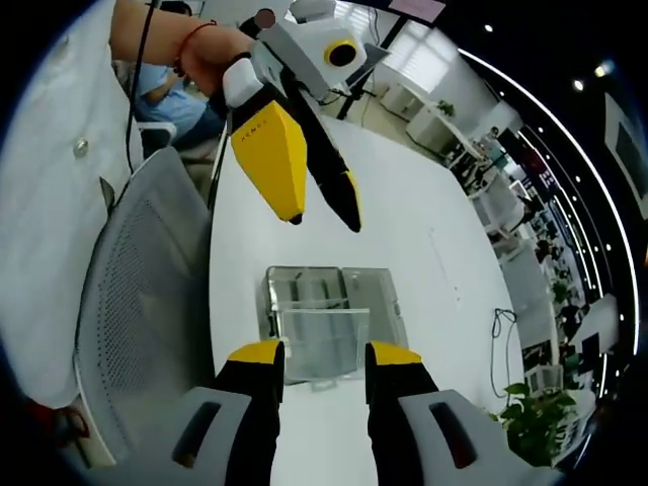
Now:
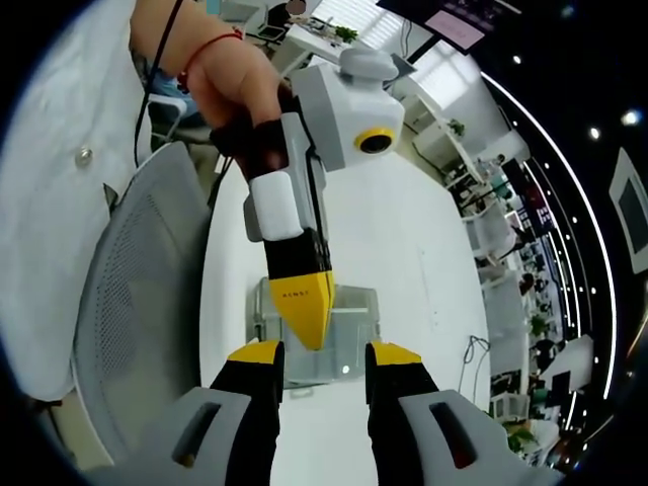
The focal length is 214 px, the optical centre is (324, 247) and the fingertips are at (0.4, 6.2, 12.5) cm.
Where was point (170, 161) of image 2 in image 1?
[164, 165]
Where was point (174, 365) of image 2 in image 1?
[186, 368]
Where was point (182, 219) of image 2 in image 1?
[183, 223]
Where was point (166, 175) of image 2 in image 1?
[161, 179]
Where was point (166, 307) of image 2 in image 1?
[174, 309]
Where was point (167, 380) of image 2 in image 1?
[178, 383]
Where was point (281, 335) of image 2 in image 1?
[296, 326]
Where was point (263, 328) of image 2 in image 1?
[274, 320]
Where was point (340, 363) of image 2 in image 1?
[359, 355]
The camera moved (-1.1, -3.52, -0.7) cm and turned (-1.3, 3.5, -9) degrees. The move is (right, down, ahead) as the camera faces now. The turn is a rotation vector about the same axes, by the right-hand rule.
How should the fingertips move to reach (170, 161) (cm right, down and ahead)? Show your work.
Match in image 1: (164, 165)
Lens distortion: too large to triangulate
Estimated depth: about 18.4 cm
Right of the camera: about -17.6 cm
Down from the camera: about -9.9 cm
Offset = (right, down, depth) - fingertips = (-17.6, -9.9, 18.4) - (0.4, 6.2, 12.5) = (-18.0, -16.1, 5.9) cm
If I closed now, would that point be between the fingertips? no
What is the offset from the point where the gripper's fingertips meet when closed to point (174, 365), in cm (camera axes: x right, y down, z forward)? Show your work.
Match in image 1: (186, 368)
Lens distortion: too large to triangulate
Estimated depth: about 20.1 cm
Right of the camera: about -20.0 cm
Down from the camera: about 15.7 cm
Offset = (right, down, depth) - fingertips = (-20.0, 15.7, 20.1) - (0.4, 6.2, 12.5) = (-20.4, 9.5, 7.6) cm
If I closed now, would that point be between the fingertips? no
